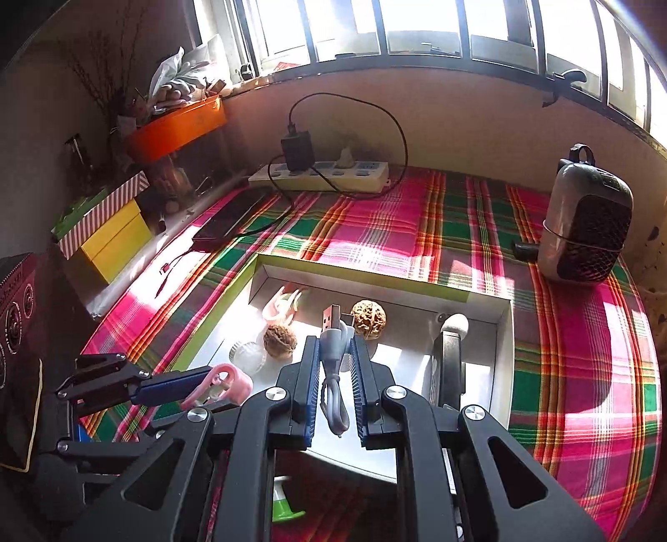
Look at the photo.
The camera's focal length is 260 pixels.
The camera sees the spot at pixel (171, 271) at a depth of 13.0 inches.
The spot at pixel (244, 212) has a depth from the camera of 14.9 inches.
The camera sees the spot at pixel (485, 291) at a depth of 8.6 inches.
